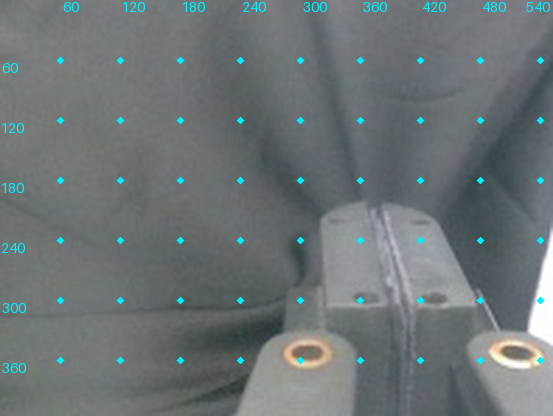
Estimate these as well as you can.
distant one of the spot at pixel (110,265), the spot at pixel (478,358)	spot at pixel (110,265)
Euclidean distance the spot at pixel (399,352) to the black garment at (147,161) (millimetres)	122
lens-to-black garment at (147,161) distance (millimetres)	188
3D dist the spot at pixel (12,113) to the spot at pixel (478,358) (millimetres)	171
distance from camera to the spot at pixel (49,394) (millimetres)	165
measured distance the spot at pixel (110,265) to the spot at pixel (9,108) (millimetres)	62
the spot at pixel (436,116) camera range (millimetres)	175
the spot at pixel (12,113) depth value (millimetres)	196
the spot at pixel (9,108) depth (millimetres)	197
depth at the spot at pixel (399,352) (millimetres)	84
